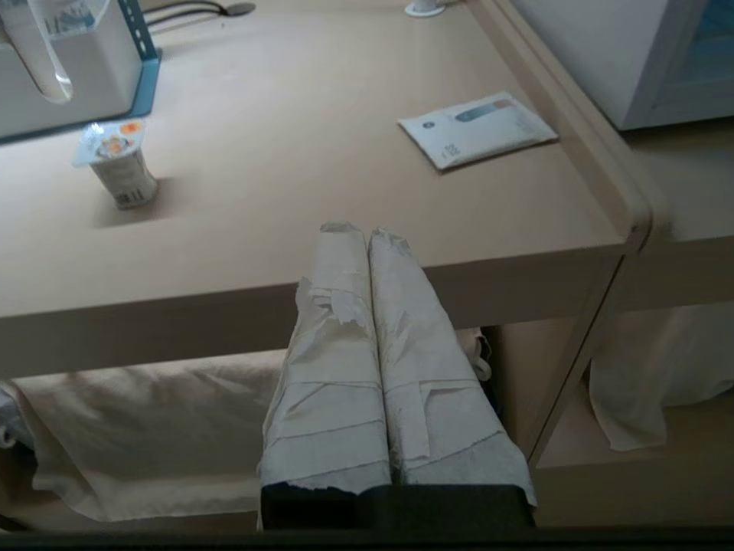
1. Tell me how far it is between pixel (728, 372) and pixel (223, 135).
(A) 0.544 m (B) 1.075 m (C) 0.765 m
(C) 0.765 m
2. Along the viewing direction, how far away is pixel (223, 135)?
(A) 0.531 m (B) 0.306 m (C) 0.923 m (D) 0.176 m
(A) 0.531 m
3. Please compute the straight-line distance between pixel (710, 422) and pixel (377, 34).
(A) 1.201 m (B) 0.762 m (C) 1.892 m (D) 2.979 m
(B) 0.762 m
